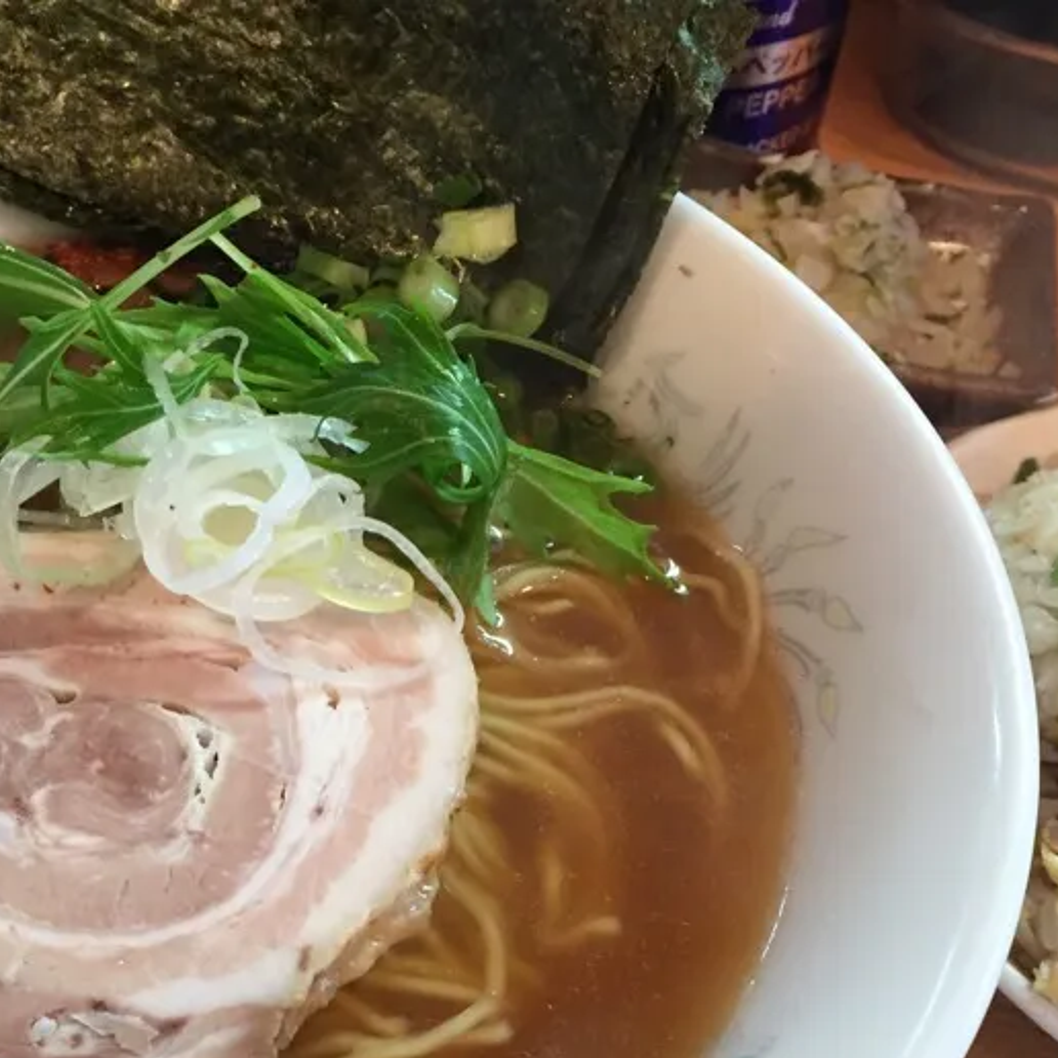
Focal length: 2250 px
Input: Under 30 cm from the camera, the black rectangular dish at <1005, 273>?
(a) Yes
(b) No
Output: b
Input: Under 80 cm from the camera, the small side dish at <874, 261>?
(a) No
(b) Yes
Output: b
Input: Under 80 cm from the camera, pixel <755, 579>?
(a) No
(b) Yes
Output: b
